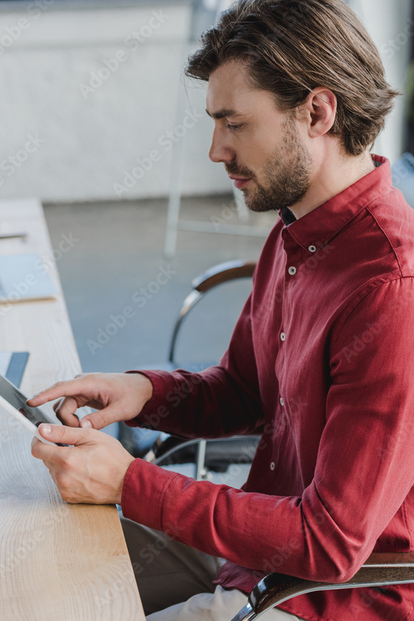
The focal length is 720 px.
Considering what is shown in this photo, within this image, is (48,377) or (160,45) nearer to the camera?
(48,377)

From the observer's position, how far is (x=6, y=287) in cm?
164

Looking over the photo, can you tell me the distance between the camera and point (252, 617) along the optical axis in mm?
860

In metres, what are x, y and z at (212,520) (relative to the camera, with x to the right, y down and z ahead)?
(0.01, 0.27, 0.92)

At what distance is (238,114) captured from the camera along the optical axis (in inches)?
39.7

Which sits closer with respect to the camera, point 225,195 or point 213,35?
point 213,35

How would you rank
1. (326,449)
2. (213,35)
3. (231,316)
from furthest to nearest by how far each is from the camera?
(231,316) → (213,35) → (326,449)

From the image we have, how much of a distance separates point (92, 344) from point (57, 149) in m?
1.92

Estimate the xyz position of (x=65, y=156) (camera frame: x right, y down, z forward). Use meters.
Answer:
(-0.89, -0.97, 4.57)

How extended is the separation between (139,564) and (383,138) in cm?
355

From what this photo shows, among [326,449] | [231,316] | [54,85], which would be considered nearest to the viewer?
[326,449]

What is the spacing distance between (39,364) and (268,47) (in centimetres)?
69

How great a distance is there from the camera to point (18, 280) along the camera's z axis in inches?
66.3

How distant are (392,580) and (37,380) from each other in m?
0.68

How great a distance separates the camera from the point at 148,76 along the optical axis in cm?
451

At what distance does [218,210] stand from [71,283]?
1310mm

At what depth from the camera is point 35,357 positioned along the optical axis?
1.35 m

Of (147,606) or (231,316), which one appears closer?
(147,606)

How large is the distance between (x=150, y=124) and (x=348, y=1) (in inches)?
62.0

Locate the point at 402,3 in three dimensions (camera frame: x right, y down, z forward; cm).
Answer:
(107, -169, 400)

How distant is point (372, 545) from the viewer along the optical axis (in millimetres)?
890

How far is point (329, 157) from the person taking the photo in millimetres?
1027

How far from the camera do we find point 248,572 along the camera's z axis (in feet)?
3.45
